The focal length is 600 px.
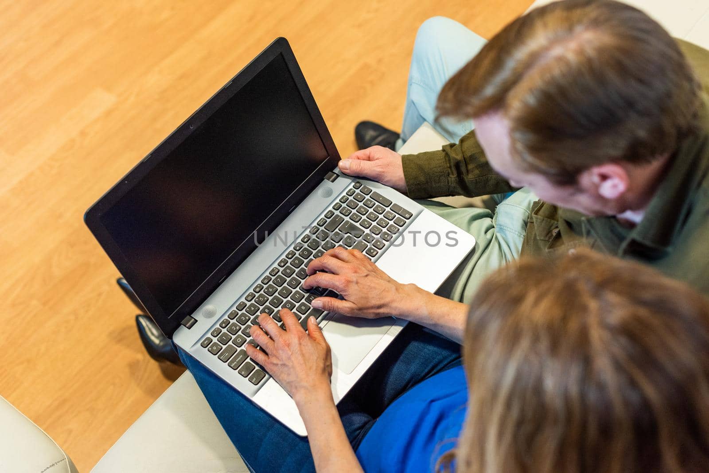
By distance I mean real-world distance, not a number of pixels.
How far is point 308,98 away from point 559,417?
1.98ft

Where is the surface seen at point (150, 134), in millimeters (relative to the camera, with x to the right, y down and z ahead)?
(-557, -279, 1628)

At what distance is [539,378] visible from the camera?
47 centimetres

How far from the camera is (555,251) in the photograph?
0.81m

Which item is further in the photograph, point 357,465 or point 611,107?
point 357,465

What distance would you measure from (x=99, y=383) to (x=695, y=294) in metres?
1.26

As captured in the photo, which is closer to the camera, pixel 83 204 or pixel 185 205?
pixel 185 205

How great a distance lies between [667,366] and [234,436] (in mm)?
679

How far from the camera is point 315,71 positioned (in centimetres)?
170

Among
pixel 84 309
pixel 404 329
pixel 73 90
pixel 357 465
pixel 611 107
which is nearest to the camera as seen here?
pixel 611 107

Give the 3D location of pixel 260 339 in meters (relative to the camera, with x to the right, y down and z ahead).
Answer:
(-0.14, 0.15, 0.88)

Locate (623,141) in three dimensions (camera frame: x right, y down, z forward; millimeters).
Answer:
(269, -95, 597)

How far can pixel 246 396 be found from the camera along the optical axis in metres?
0.87

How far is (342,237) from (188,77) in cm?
95

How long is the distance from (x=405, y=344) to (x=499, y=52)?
50 centimetres

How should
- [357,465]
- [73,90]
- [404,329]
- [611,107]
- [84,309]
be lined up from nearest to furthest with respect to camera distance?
1. [611,107]
2. [357,465]
3. [404,329]
4. [84,309]
5. [73,90]

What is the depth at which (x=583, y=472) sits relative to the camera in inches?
19.1

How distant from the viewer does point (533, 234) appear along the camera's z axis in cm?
90

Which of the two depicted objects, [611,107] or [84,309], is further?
[84,309]

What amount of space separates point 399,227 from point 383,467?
374 mm

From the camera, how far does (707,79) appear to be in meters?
0.75

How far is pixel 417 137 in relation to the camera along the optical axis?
117 cm

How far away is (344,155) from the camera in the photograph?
1592mm
